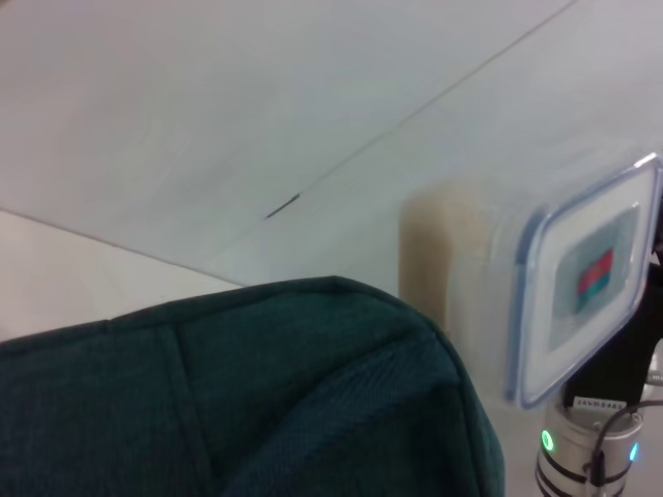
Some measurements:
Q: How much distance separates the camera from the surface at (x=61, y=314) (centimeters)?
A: approx. 44.2 cm
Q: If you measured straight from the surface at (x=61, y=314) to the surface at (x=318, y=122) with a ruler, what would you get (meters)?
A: approx. 0.259 m
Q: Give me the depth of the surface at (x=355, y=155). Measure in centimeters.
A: approx. 63.3 cm
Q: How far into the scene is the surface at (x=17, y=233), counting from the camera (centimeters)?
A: approx. 45.2 cm
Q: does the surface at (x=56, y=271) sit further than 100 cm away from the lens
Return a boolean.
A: false
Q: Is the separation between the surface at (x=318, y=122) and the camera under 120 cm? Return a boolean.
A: true
